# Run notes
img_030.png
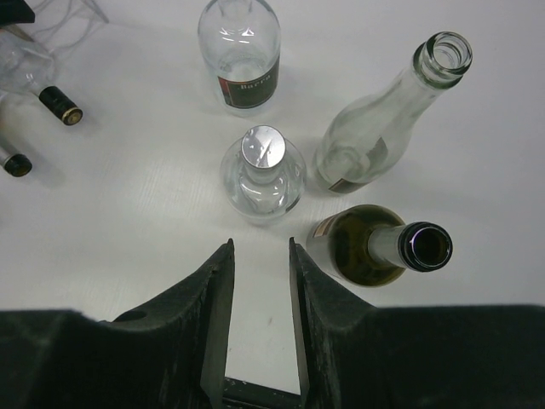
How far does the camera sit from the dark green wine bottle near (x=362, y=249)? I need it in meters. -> 0.266 m
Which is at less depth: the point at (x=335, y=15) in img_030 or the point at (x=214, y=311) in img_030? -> the point at (x=214, y=311) in img_030
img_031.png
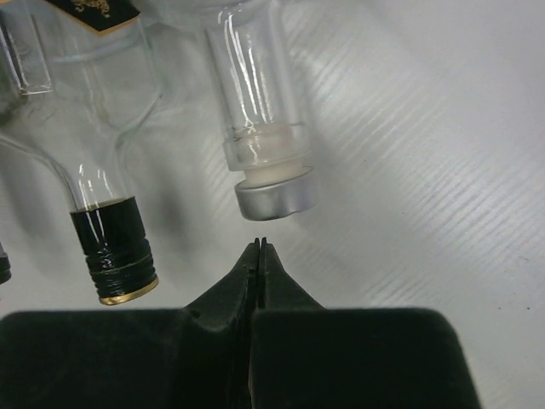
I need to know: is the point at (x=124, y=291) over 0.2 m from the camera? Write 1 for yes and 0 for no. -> 0
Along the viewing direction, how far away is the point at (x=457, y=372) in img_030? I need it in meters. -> 0.030 m
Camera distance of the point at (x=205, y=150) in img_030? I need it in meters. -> 0.484 m
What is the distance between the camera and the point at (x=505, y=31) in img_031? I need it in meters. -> 0.151 m
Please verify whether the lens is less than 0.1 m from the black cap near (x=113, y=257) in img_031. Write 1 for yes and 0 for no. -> 0
